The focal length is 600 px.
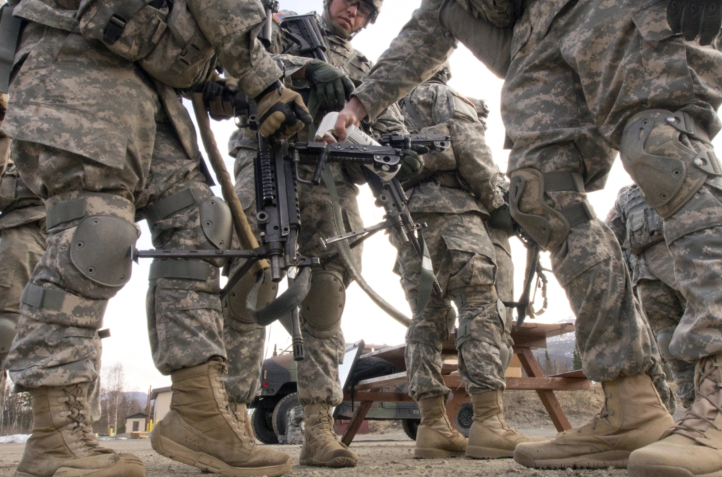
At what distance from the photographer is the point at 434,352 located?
358 cm

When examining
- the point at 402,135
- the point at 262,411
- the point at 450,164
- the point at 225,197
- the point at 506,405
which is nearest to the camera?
the point at 225,197

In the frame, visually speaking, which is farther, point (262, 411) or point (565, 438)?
point (262, 411)

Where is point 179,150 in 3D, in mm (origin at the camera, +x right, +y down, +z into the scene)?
(-694, -338, 2320)

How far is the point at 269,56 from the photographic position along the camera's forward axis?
2.33 meters

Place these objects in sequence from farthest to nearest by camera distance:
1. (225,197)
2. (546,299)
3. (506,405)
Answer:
(506,405) → (546,299) → (225,197)

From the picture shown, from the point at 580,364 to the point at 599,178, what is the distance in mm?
12107

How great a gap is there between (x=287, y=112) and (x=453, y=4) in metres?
0.89

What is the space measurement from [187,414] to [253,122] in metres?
1.16

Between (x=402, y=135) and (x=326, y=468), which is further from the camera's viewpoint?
(x=402, y=135)

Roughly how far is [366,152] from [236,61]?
0.90 meters

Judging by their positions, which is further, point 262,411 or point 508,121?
point 262,411

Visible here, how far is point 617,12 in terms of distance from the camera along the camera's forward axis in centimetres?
181

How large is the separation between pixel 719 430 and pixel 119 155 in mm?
1912

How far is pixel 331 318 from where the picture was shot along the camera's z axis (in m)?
3.07

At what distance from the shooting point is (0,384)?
3828mm

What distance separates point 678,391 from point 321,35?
364 cm

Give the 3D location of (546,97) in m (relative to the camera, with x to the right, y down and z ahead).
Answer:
(0.66, -0.50, 2.10)

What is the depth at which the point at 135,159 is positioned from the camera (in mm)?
2115

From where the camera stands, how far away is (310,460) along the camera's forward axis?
2787 mm

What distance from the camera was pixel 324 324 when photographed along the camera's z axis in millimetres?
3069

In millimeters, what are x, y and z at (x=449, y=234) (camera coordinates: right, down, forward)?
(541, -27, 3667)

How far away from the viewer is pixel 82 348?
1938 mm
